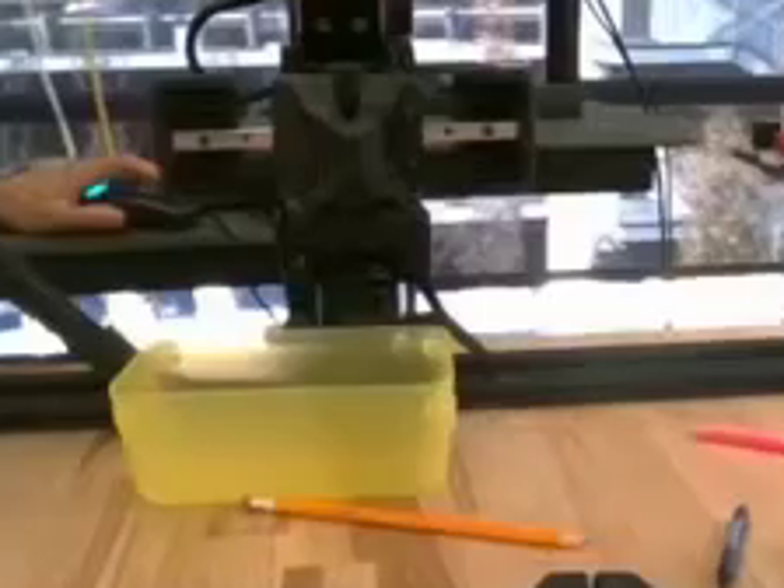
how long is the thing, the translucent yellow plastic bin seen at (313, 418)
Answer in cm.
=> 17.7 centimeters
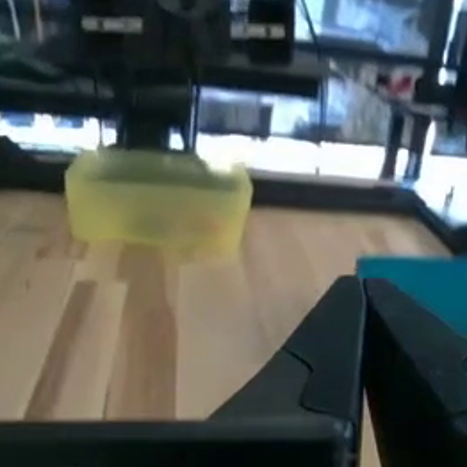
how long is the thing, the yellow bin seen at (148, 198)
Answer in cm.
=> 17.6 centimeters
